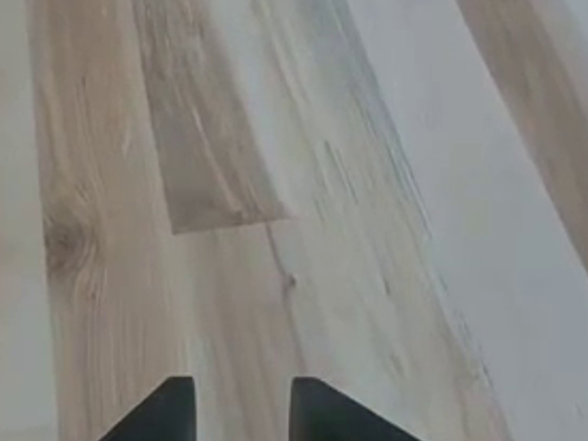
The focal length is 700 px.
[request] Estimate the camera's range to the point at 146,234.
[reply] 23.3 cm from the camera.
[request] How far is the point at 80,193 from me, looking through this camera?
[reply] Close to 23.8 cm.
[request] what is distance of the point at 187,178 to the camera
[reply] Depth: 24.6 cm.
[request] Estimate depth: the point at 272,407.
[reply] 20.6 cm or so.
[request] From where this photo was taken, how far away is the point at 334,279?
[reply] It's roughly 23.2 cm from the lens.
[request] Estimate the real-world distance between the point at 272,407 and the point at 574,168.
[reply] Straight line: 14.1 cm.
